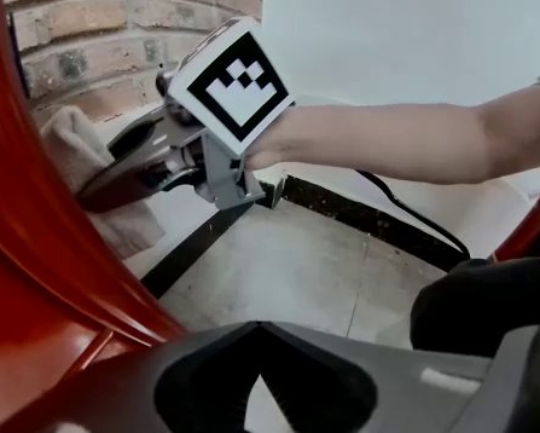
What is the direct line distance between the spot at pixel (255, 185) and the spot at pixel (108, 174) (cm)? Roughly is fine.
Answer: 15
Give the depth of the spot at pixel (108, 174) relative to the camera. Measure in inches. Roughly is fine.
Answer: 4
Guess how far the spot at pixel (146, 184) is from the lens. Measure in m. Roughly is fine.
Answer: 0.12
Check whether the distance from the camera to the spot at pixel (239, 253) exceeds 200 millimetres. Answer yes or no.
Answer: yes
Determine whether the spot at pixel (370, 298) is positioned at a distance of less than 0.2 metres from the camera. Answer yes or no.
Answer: no
